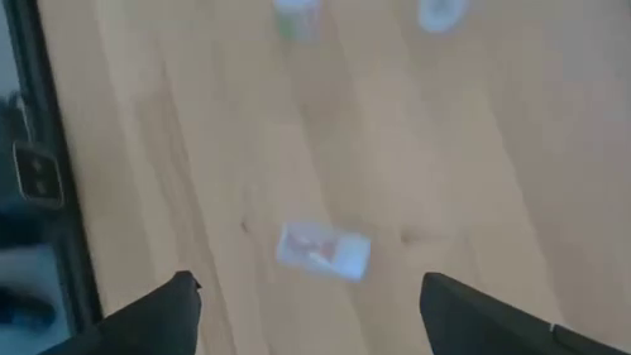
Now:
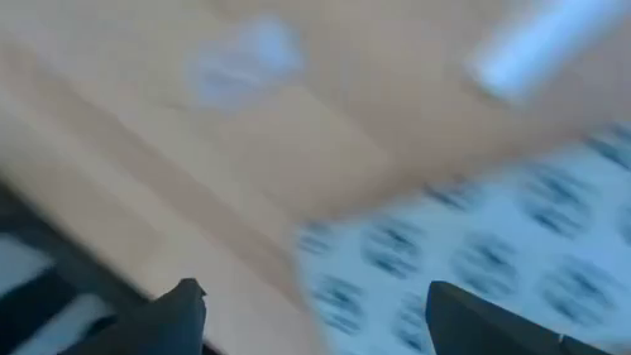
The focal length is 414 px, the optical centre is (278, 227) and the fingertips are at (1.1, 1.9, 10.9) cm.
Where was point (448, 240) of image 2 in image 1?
out of view
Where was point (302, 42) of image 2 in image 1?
[373, 268]
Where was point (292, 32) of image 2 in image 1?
[371, 254]
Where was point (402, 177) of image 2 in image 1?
out of view
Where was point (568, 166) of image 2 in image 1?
out of view
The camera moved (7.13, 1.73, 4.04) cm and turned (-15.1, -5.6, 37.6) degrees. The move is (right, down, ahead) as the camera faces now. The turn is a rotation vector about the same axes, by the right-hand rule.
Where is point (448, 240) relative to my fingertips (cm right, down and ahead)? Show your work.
Same point in image 1: out of view, so can't triangulate
Depth by eye ≈ 25.4 cm
Right of the camera = (x − centre x) × depth / focal length = (448 − 278) × 25.4 / 414 = 10.4 cm
Down from the camera = (y − centre y) × depth / focal length = (240 − 227) × 25.4 / 414 = 0.8 cm
From the fingertips = (right, down, depth) − fingertips = (10.4, 0.8, 25.4) − (1.1, 1.9, 10.9) = (9.3, -1.1, 14.5) cm
Between the fingers? no
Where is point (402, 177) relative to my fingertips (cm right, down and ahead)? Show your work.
Same point in image 1: out of view, so can't triangulate
Depth by eye ≈ 25.3 cm
Right of the camera = (x − centre x) × depth / focal length = (402 − 278) × 25.3 / 414 = 7.6 cm
Down from the camera = (y − centre y) × depth / focal length = (177 − 227) × 25.3 / 414 = -3.1 cm
From the fingertips = (right, down, depth) − fingertips = (7.6, -3.1, 25.3) − (1.1, 1.9, 10.9) = (6.5, -5.0, 14.4) cm
Between the fingers? no
